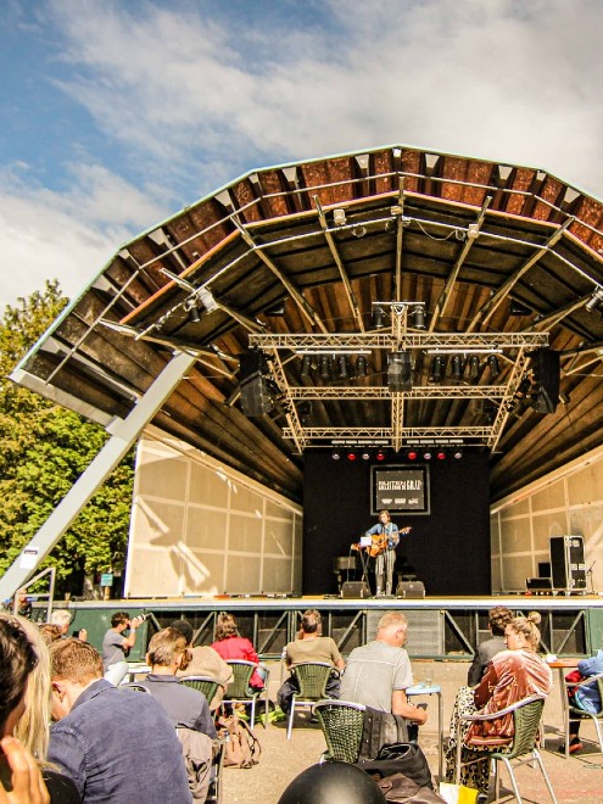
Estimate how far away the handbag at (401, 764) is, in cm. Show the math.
Edges: (358, 764), (431, 773)
True span ≈ 31.3 cm
Span in pixels = √((431 - 358)² + (773 - 764)²) = 74 px
Focal length ≈ 690 px
Depth = focal length · true span / span in pixels = 690 · 31.3 / 74 = 291.9 cm
